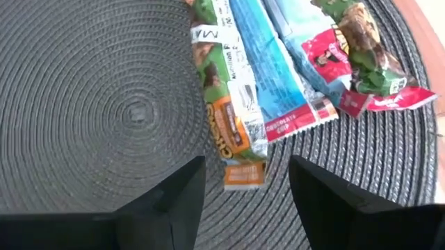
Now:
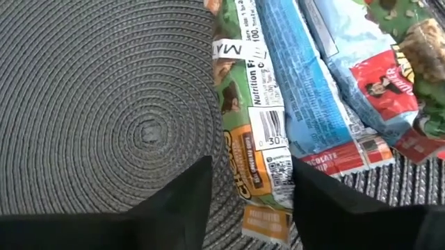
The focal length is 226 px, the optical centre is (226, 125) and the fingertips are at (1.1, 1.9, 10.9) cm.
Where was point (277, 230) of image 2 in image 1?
[254, 178]
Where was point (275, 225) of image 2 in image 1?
[253, 174]
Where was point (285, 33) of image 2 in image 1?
[248, 18]
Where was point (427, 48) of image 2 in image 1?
[358, 26]
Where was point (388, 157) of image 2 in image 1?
[333, 113]
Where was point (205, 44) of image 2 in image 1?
[180, 32]
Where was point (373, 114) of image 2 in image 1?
[320, 80]
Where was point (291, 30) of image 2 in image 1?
[253, 15]
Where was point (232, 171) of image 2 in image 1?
[214, 138]
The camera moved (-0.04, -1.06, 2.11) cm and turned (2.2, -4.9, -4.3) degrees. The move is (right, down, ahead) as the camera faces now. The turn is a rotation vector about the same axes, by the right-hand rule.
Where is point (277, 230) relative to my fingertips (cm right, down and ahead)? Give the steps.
In image 1: (254, 178)
Lens distortion: small
With the camera's turn undone = (254, 178) rotated by (-2.2, 4.9, 4.3) degrees = (270, 191)
Shift in y = 191 - 230 = -39 px
Pixels from centre = 191 - 125 = 66 px
Depth = (focal length · move down - pixels from centre · move ahead) / shift = (226 · (-1.06) - 66 · 2.11) / (-39) = (-239.56 - 139.26) / (-39) = -378.82 / (-39) = 9.7 cm
Right of the camera = (x - centre x) · depth / focal length = (277 - 226) · 9.7 / 226 = 2.2 cm
Down from the camera = (y - centre y) · depth / focal length = (230 - 125) · 9.7 / 226 = 4.5 cm
From the fingertips = (right, down, depth) - fingertips = (2.2, 4.5, 9.7) - (1.1, 1.9, 10.9) = (1.1, 2.6, -1.2) cm
Would closing now pinch that exact spot? no
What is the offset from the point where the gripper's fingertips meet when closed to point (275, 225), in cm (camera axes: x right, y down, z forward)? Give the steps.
In image 1: (253, 174)
Lens distortion: small
With the camera's turn undone = (253, 174) rotated by (-2.2, 4.9, 4.3) degrees = (269, 187)
Shift in y = 187 - 225 = -38 px
Pixels from centre = 187 - 125 = 62 px
Depth = (focal length · move down - pixels from centre · move ahead) / shift = (226 · (-1.06) - 62 · 2.11) / (-38) = (-239.56 - 130.82) / (-38) = -370.38 / (-38) = 9.7 cm
Right of the camera = (x - centre x) · depth / focal length = (275 - 226) · 9.7 / 226 = 2.1 cm
Down from the camera = (y - centre y) · depth / focal length = (225 - 125) · 9.7 / 226 = 4.3 cm
From the fingertips = (right, down, depth) - fingertips = (2.1, 4.3, 9.7) - (1.1, 1.9, 10.9) = (1.0, 2.4, -1.2) cm
Would closing now pinch that exact spot? no
